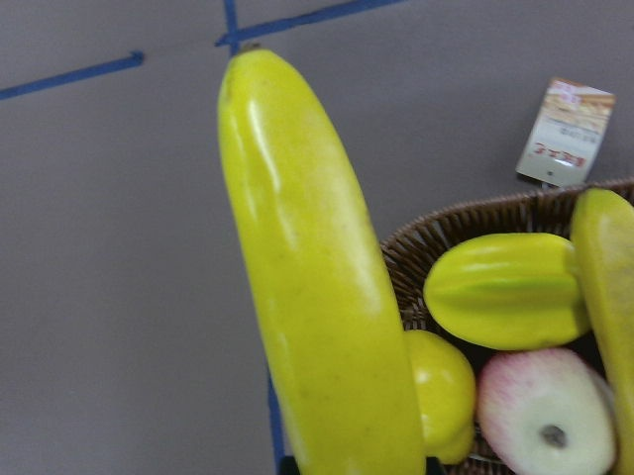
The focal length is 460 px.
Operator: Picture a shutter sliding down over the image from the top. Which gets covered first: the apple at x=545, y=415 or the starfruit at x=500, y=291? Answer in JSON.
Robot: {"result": "the starfruit"}
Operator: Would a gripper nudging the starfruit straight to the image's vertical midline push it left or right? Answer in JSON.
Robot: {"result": "left"}
